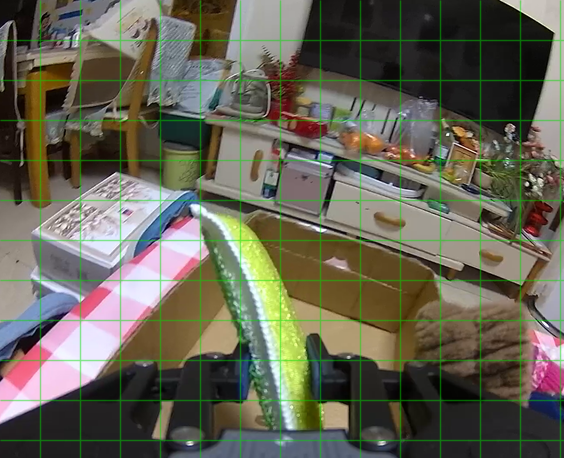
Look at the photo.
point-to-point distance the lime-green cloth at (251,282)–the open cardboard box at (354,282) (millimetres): 235
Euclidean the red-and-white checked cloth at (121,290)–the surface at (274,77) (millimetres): 1285
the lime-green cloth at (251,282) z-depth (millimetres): 120
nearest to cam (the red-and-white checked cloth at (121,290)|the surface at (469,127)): red-and-white checked cloth at (121,290)
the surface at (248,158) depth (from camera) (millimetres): 1322
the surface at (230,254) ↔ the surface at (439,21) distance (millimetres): 1509
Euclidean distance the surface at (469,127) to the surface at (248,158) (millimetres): 1038
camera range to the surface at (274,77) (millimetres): 1350
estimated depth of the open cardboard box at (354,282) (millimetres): 335
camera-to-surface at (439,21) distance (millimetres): 1077
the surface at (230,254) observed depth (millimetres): 127
